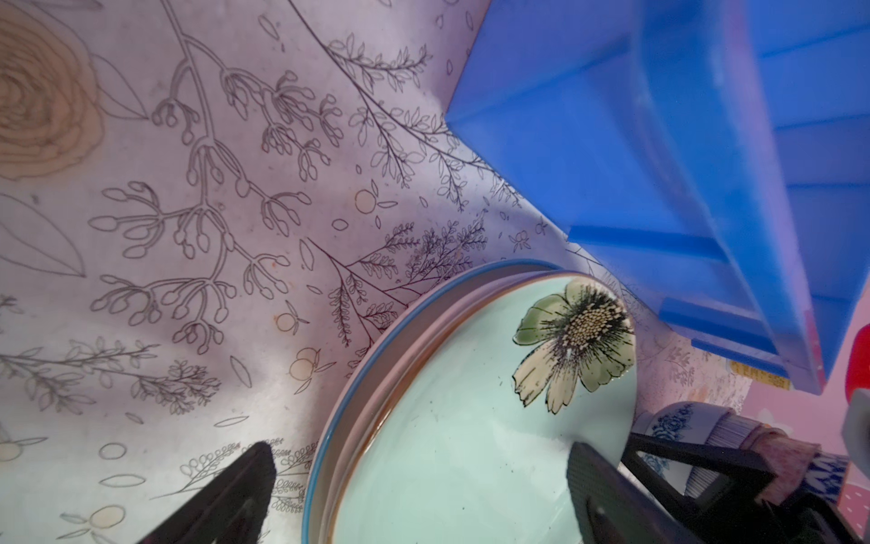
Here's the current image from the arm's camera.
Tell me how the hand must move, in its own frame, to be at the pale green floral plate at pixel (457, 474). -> right 0.018 m, then down 0.055 m, then forward 0.032 m
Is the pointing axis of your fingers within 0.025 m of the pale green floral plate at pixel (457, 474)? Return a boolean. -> false
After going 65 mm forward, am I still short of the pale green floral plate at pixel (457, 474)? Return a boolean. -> false
